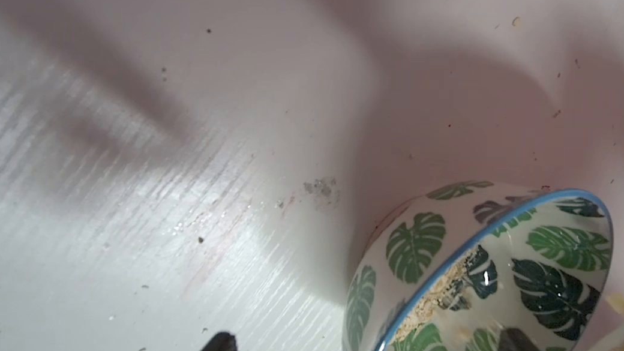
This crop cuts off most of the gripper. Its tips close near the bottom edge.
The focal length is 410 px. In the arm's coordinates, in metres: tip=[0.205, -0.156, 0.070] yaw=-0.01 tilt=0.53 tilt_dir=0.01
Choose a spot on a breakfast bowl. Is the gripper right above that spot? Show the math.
Breakfast bowl: pixel (420, 255)
Spot straight below the gripper: (281, 206)
Error right in the picture ≈ 0.028 m
Error up in the picture ≈ 0.001 m
Picture right, in the arm's axes = (cos(yaw), sin(yaw)) = (cos(-0.01), sin(-0.01)) = (1.000, -0.010)
Picture up, in the arm's axes = (-sin(yaw), cos(yaw)) = (0.010, 1.000)
Move = error right · picture right + error up · picture up = 0.028 · (1.000, -0.010) + 0.001 · (0.010, 1.000) = (0.028, 0.001) m
Goal = tip + move = (0.205, -0.156) + (0.028, 0.001) = (0.233, -0.155) m
Length of the move = √(0.028² + 0.001²) = 0.028 m
Lined up (within 0.02 m)? 0.028 ≥ 0.02, so no
